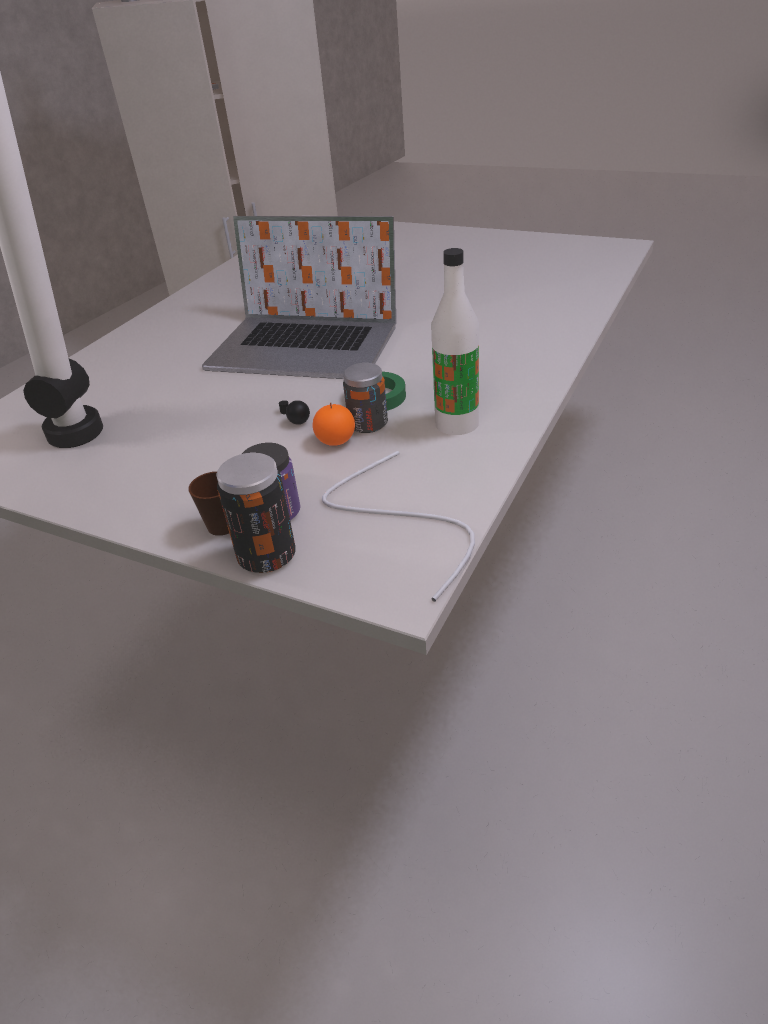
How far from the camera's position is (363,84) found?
4.97 m

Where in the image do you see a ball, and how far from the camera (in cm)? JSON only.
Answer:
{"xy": [297, 412], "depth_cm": 130.3}

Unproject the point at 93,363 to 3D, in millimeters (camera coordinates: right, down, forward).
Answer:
(-628, -321, 1599)

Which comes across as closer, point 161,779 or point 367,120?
point 161,779

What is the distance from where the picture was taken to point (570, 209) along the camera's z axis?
171.07 inches

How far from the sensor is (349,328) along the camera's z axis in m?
1.60

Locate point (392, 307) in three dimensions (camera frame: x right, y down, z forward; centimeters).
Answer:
(1.8, -44.0, 159.1)

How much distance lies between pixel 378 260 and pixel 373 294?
72 mm

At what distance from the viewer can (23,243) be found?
1120mm

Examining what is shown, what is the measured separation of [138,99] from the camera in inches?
87.75

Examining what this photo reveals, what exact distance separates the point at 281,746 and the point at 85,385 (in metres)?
0.86

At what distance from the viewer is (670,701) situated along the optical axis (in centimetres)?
164.5

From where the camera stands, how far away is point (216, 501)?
105.3 cm

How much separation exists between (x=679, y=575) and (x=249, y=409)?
1.23m

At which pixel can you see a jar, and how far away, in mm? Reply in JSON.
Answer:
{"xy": [256, 512], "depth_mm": 958}

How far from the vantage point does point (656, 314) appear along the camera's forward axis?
10.392 feet

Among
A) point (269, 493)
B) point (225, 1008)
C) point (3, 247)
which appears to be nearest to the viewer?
point (269, 493)

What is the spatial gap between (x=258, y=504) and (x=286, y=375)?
0.59m
